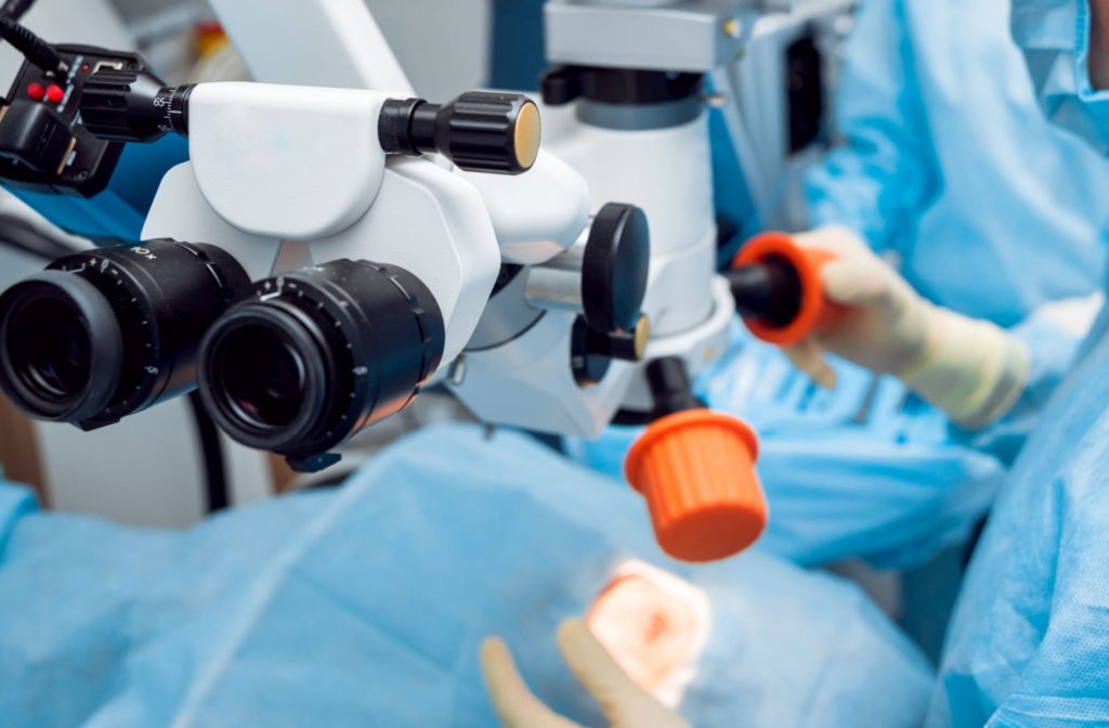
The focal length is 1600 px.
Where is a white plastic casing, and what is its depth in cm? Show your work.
Pixel: (382, 234)
Edge pixels: (153, 208), (499, 255)
Size in the image = √((499 − 153)² + (255 − 208)²) = 349 px
True size ≈ 11.5 cm
Depth = focal length × true size / size in the image = 1600 × 11.5 / 349 = 52.7 cm
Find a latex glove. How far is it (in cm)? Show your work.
Pixel: (910, 336)
Edge pixels: (794, 241), (1016, 399)
Size in the image = √((1016 − 794)² + (399 − 241)²) = 272 px
True size ≈ 15.6 cm
Depth = focal length × true size / size in the image = 1600 × 15.6 / 272 = 91.8 cm
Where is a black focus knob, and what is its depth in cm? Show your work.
Pixel: (466, 130)
Edge pixels: (378, 125), (539, 135)
Size in the image = √((539 − 378)² + (135 − 125)²) = 161 px
True size ≈ 5.2 cm
Depth = focal length × true size / size in the image = 1600 × 5.2 / 161 = 51.7 cm
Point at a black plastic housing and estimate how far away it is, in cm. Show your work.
Pixel: (321, 358)
Edge pixels: (210, 411), (435, 302)
Size in the image = √((435 − 210)² + (411 − 302)²) = 250 px
True size ≈ 7.7 cm
Depth = focal length × true size / size in the image = 1600 × 7.7 / 250 = 49.3 cm
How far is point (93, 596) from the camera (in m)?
0.89
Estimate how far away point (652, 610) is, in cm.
83.2
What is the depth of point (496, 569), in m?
0.88
